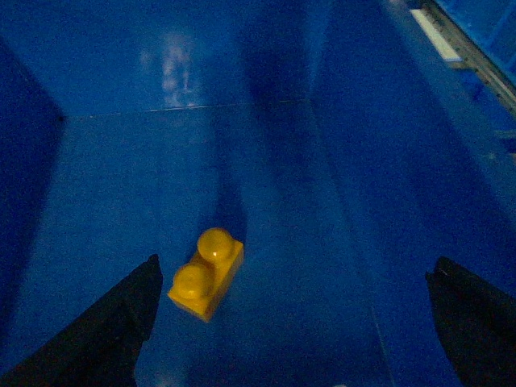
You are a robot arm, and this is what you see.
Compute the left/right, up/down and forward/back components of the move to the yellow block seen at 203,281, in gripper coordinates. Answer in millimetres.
The TCP reaches the yellow block seen at 203,281 after a tool-frame translation of 51 mm left, 96 mm down and 93 mm forward.

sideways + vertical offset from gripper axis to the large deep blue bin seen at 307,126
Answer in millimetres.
Move the gripper 44 mm right and 49 mm down.

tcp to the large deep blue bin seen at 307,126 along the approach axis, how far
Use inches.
About 11.7 in, forward only.

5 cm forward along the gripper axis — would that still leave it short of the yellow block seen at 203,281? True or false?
true

